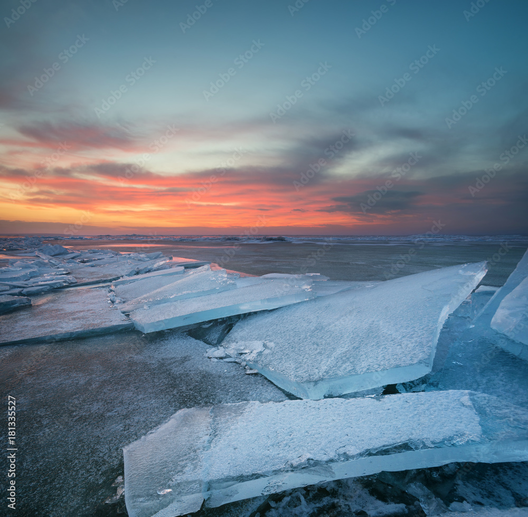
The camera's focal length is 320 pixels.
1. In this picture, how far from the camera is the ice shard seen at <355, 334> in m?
Roughly 1.70 metres
